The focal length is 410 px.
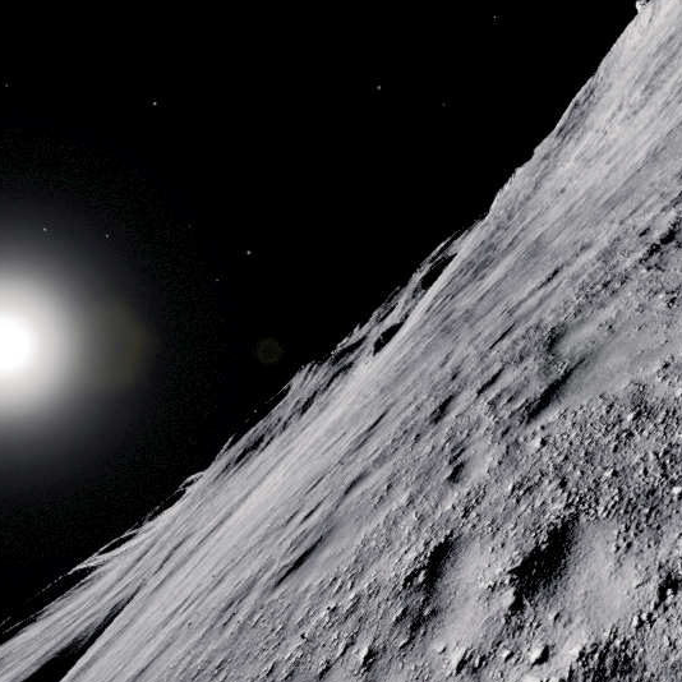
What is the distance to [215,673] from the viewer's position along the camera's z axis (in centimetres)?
461

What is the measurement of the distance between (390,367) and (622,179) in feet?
38.9

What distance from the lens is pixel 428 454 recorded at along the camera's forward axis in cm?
573

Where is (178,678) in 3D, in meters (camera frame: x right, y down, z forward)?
(-2.16, 4.50, 5.30)

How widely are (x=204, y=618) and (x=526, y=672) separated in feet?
21.6

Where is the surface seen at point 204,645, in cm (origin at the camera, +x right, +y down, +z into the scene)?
(-192, 432, 566)

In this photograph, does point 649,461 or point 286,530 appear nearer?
point 649,461

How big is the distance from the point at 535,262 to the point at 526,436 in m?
10.9

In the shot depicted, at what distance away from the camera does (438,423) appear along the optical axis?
6.60m

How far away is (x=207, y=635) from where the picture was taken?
5.97 meters

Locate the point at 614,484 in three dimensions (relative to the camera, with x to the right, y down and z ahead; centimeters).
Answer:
(181, 95, 267)

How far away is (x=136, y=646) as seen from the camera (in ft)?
33.0

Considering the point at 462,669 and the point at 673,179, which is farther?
the point at 673,179

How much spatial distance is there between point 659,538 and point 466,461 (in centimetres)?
251

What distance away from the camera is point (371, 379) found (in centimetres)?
2412

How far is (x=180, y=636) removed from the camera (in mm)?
7026

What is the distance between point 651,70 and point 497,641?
47636 millimetres

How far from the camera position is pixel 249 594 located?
617 centimetres

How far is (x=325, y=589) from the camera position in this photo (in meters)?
4.45

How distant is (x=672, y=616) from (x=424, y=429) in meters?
5.11

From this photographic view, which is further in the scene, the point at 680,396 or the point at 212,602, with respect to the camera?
the point at 212,602

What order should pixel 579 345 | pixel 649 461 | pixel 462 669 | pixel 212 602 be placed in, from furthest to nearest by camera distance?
pixel 212 602 > pixel 579 345 > pixel 649 461 > pixel 462 669

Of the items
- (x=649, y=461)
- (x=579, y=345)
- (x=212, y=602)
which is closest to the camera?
(x=649, y=461)
